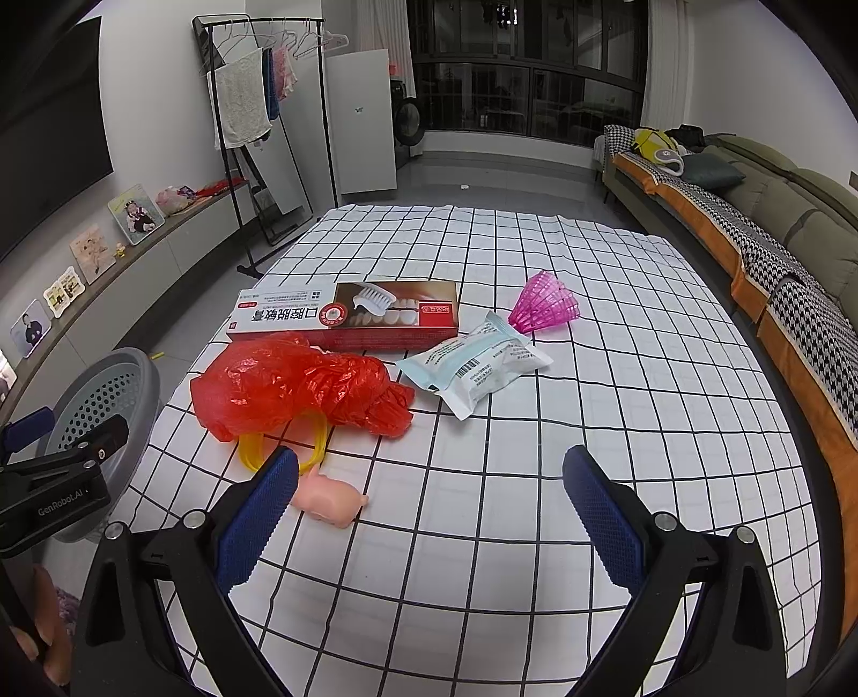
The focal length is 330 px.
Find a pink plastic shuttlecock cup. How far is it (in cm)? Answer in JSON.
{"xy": [546, 303], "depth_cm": 29.4}
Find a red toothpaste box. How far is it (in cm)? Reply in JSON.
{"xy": [382, 316], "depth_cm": 26.6}
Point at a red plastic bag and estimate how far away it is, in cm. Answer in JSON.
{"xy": [260, 383], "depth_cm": 17.0}
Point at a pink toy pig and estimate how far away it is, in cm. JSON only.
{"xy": [335, 502], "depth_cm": 17.8}
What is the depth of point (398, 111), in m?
2.21
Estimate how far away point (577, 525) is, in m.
0.18
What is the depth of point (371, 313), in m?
0.27
